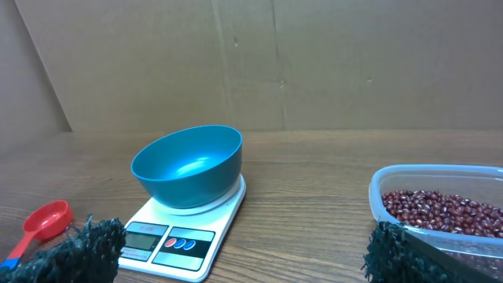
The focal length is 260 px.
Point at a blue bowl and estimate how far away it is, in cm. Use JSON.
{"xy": [185, 167], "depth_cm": 45.7}
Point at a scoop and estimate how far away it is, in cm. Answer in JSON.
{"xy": [45, 223], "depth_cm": 42.1}
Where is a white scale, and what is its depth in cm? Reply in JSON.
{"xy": [175, 237], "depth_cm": 33.8}
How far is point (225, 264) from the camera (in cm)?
31.1
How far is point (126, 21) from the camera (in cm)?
66.6
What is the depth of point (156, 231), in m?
0.352
